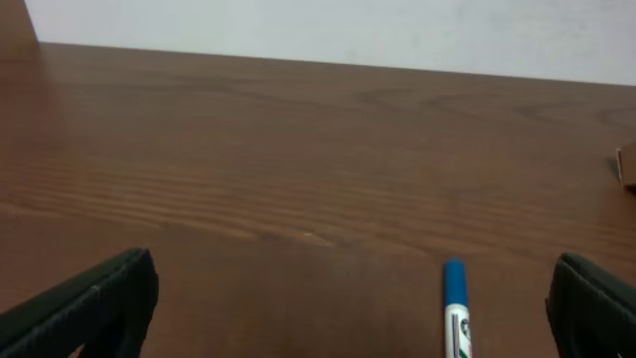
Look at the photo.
What's the planar correction from the current tool axis to the blue marker? -> Right by 6.7 cm / down by 14.8 cm
gripper pushed 6 cm where it points... still short of the blue marker? -> Yep
